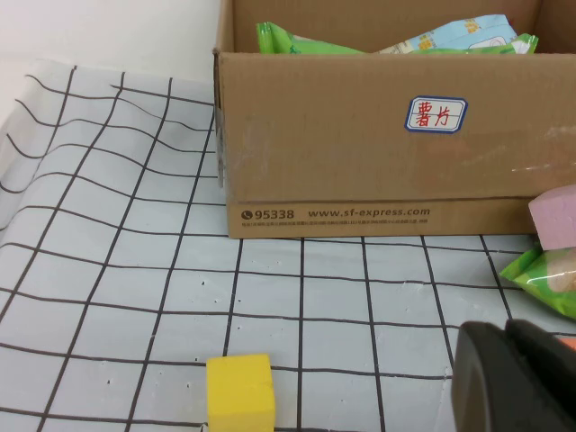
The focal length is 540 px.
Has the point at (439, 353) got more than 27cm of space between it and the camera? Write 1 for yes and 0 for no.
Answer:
1
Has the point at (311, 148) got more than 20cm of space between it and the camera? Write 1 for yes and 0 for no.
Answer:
1
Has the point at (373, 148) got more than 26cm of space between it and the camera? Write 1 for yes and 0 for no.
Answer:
1
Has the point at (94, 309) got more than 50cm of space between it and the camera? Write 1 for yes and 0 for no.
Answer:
0
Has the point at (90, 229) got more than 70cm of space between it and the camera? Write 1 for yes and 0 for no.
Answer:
0
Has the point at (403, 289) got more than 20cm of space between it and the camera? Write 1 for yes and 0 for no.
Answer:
1
